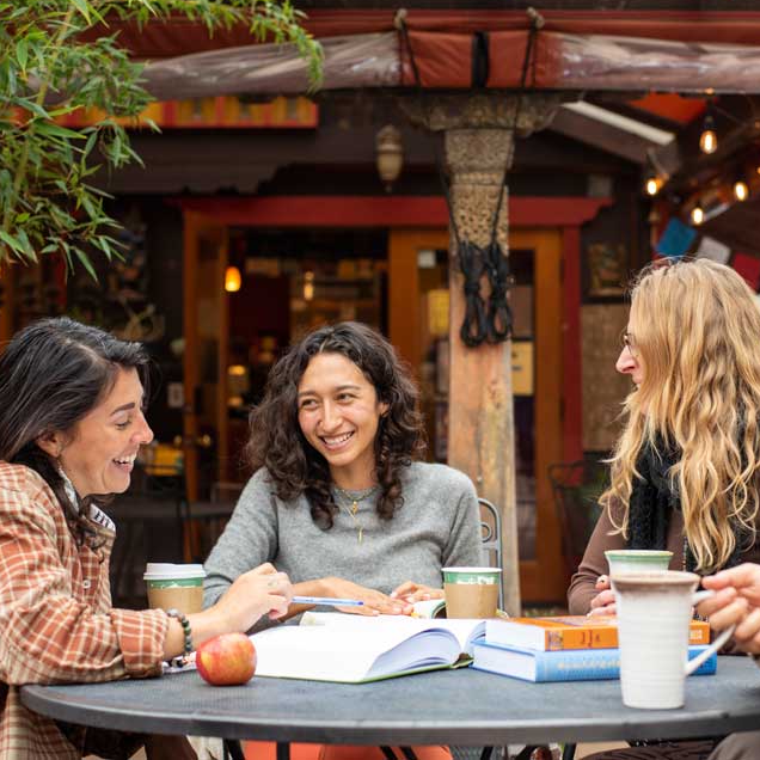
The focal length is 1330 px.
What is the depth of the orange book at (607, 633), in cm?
203.5
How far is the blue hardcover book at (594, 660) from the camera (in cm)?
201.4
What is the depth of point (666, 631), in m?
1.722
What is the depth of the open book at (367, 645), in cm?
209.0
